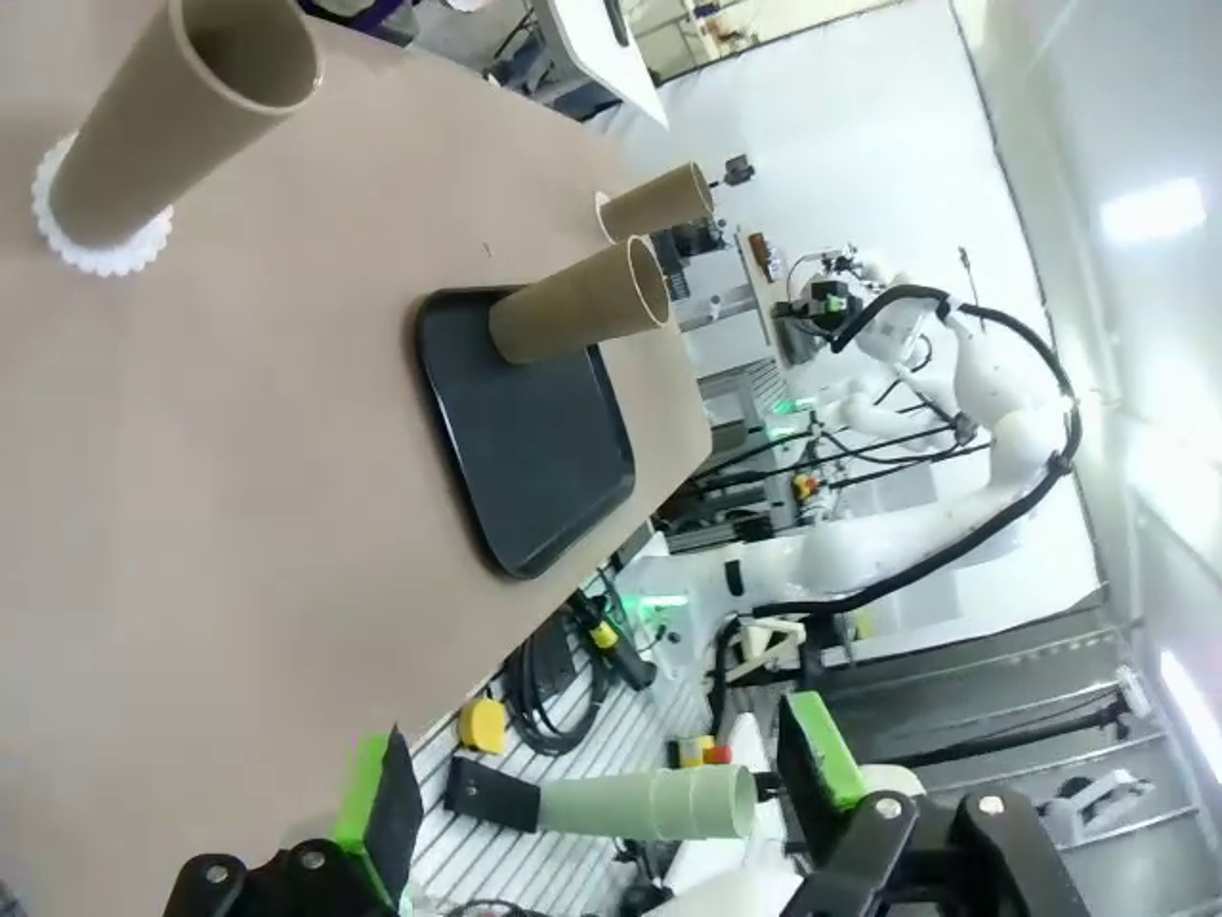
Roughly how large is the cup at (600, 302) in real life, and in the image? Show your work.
True size ~ 17.1 cm
Edge pixels: (499, 350), (662, 274)
Size in the image = sqrt((662 - 499)**2 + (350 - 274)**2) = 180 px
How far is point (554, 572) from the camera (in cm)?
67.1
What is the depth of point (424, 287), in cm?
57.5
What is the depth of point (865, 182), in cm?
319.1
